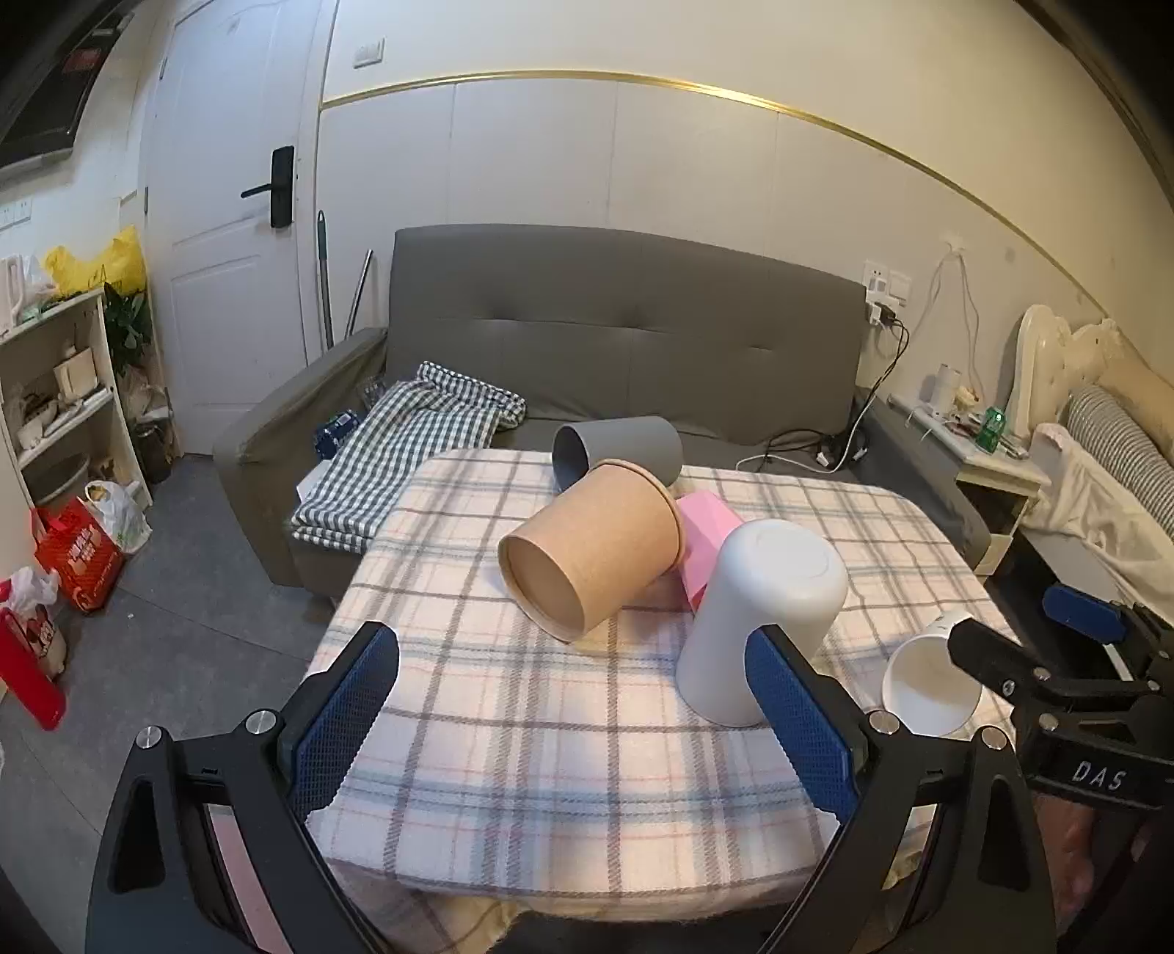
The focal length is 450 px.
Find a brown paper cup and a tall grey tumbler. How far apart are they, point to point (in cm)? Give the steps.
Brown paper cup: at (609, 534), depth ≈ 24.6 cm
Tall grey tumbler: at (650, 442), depth ≈ 37.7 cm
Offset across the image ≈ 8.3 cm
Depth offset = 37.7 − 24.6 = 13.1 cm
Straight-line distance = √(offset across the image² + depth offset²) = √(8.3² + 13.1²) = 15.5 cm
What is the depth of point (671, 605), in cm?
30.0
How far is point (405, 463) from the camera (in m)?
0.748
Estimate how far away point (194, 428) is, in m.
1.307
